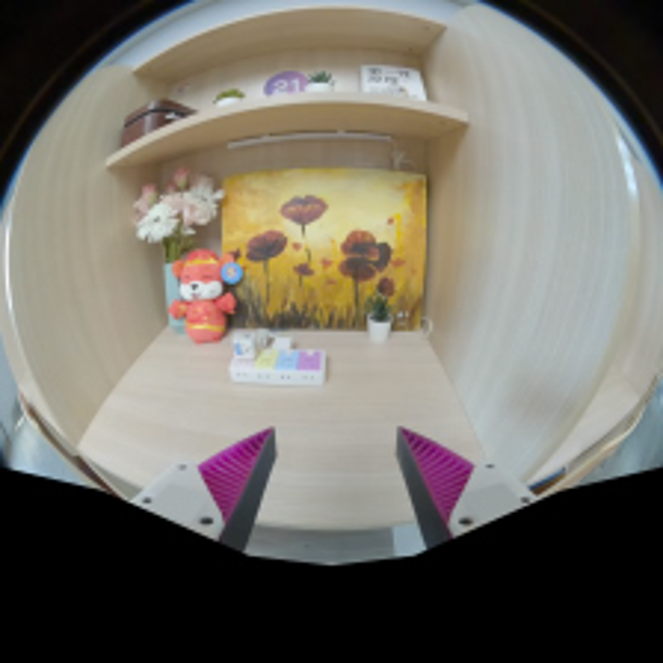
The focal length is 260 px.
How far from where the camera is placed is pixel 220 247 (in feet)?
2.045

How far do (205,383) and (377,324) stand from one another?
15.49 inches

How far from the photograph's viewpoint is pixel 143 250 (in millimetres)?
538

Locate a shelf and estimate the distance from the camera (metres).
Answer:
[291,113], 0.340 metres

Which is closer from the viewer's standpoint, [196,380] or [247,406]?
[247,406]

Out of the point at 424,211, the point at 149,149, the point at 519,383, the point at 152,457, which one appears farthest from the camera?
the point at 424,211

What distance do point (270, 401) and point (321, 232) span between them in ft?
1.261

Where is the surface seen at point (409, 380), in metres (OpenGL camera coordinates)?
(0.154, -0.098, -0.490)

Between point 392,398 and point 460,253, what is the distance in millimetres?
298

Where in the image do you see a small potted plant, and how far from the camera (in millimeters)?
(377,309), 590 millimeters

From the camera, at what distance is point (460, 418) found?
39.3 centimetres

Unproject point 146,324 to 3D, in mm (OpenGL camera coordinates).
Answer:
(-516, 18, -584)

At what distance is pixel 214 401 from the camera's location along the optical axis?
0.435 meters

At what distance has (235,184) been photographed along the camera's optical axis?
534mm

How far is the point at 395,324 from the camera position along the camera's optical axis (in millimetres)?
641

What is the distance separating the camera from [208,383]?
0.477 m

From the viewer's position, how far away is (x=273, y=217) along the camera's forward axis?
1.840ft

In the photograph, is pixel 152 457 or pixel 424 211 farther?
pixel 424 211

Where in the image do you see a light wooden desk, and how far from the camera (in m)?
[321, 430], 0.388 m

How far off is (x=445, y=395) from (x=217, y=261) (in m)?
0.578
